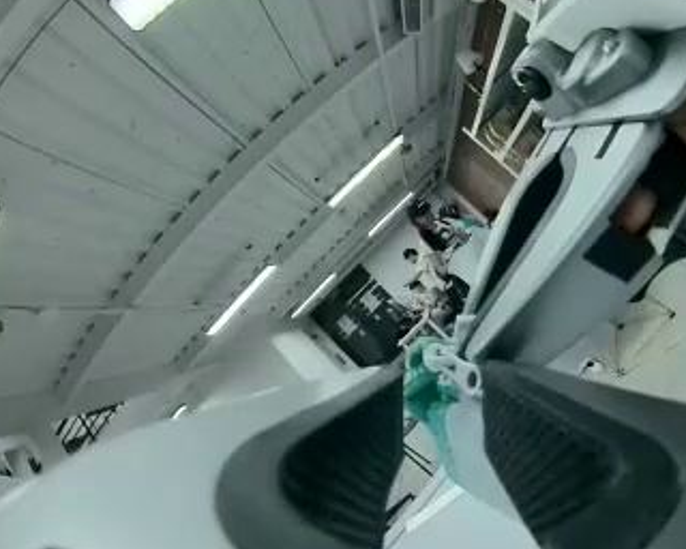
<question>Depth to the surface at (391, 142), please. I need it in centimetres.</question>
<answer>Close to 351.9 centimetres.</answer>
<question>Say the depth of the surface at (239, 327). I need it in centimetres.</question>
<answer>Its depth is about 508.7 centimetres.</answer>
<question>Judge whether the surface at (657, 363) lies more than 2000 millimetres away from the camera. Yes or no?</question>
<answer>no</answer>
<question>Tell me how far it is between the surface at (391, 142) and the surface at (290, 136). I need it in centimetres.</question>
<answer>142.2 centimetres</answer>
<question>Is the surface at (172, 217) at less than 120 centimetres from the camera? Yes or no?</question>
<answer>no</answer>
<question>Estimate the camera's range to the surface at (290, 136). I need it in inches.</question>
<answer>101.3 inches or so.</answer>
